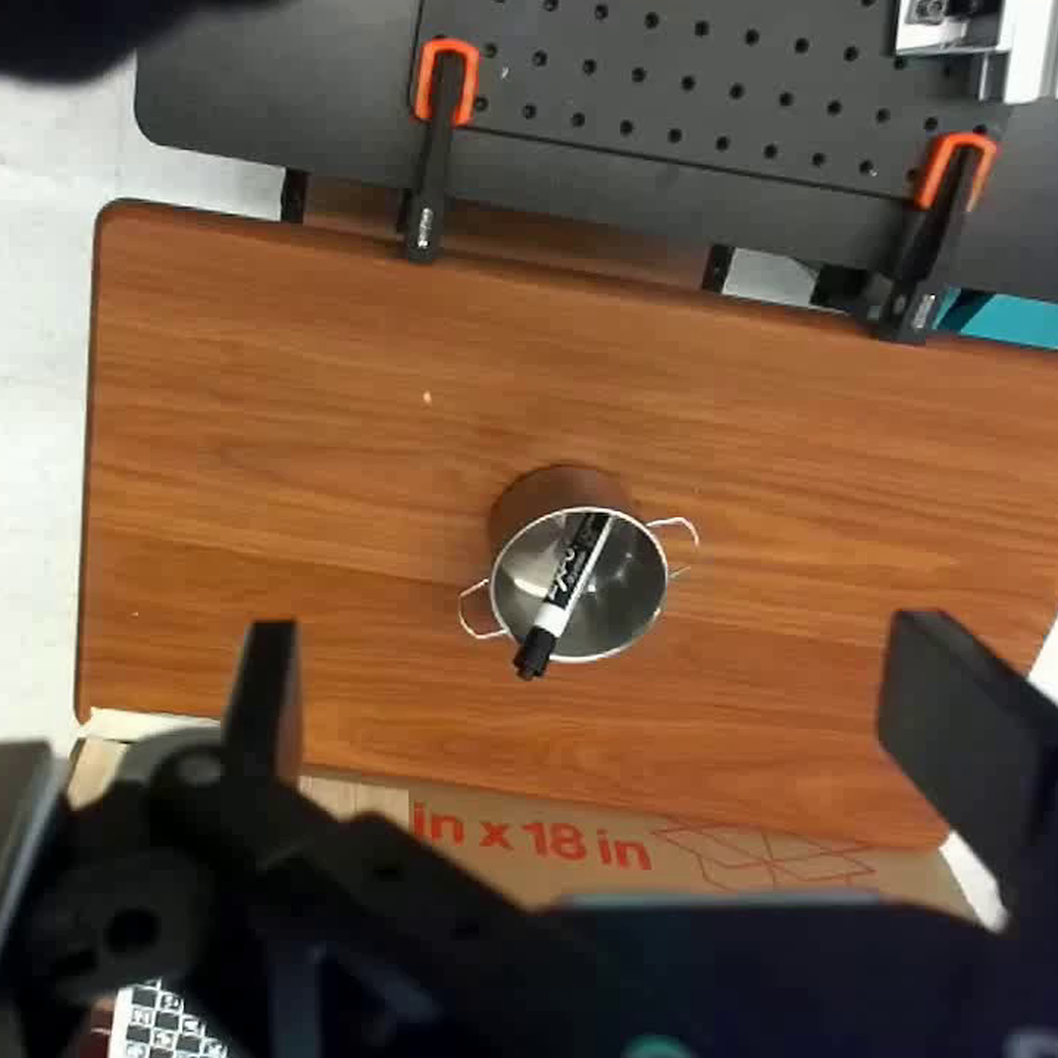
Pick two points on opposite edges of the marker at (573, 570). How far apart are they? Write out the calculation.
Actual size: about 10.6 cm
Edges: (524, 679), (600, 512)
Size in pixels = sqrt((600 - 524)^2 + (679 - 512)^2) = 183 px
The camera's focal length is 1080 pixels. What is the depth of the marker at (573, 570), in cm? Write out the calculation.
Depth = focal length * actual size / size in pixels = 1080 * 10.6 / 183 = 62.6 cm
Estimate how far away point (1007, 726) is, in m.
0.129
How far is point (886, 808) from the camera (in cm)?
72.4
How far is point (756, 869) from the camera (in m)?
0.691
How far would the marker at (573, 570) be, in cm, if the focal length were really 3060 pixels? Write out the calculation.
Depth = focal length * actual size / size in pixels = 3060 * 10.6 / 183 = 177.2 cm
